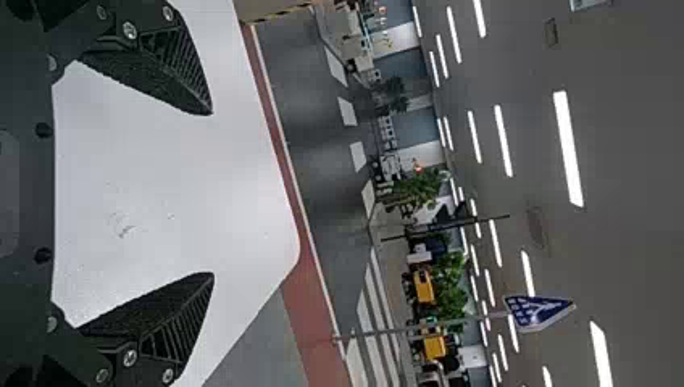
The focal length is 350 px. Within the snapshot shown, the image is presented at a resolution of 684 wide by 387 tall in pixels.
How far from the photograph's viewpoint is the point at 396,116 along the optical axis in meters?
11.317

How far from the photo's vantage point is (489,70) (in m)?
6.126

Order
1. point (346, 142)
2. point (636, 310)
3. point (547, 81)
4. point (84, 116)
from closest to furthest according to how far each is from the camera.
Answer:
point (84, 116) < point (636, 310) < point (547, 81) < point (346, 142)

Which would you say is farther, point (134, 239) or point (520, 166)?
point (520, 166)

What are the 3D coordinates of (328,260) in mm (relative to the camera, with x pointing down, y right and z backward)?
(714, -198, -3663)

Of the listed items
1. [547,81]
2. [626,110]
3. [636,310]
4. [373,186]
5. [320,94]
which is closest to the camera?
[626,110]

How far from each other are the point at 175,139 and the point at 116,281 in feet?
0.464

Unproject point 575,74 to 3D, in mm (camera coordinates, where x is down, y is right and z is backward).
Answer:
(-1113, 2163, -3295)

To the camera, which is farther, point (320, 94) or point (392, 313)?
point (392, 313)

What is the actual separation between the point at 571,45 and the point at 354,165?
4096 mm

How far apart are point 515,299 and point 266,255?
3122mm

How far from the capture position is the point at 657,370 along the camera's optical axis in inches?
122.98

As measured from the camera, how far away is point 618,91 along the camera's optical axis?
2.703m

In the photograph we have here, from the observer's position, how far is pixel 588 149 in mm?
3363

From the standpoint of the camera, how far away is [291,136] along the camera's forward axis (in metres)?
3.399

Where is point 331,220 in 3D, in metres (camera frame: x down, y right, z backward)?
(0.334, -0.188, -4.180)

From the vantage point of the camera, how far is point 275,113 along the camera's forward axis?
3.064m

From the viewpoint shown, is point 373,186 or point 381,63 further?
point 381,63

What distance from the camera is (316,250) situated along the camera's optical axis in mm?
3378

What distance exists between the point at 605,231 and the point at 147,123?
4.151 metres

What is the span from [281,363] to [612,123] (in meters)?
3.183

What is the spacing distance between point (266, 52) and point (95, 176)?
3353 millimetres

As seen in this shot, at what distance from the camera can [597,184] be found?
3.356 meters
